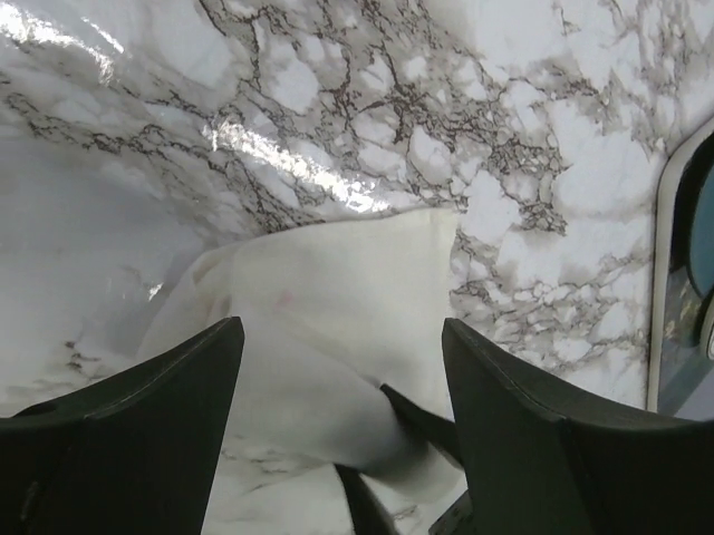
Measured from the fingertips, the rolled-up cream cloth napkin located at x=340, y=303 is 9.8 cm away.
